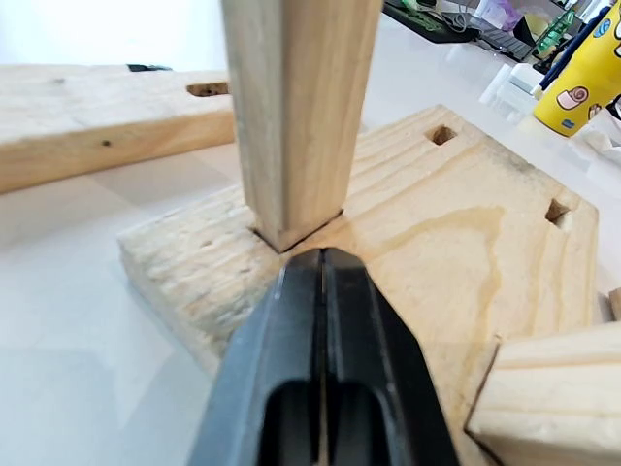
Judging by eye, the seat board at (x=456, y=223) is 13.6 cm from the camera.
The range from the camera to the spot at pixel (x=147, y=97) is 14.5 cm.
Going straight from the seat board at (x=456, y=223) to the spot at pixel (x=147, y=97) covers 16.0 cm.
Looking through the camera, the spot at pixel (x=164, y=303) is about 8.8 cm away.
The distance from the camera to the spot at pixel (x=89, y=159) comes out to 13.0 cm.
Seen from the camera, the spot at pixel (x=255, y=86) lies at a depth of 7.1 cm.
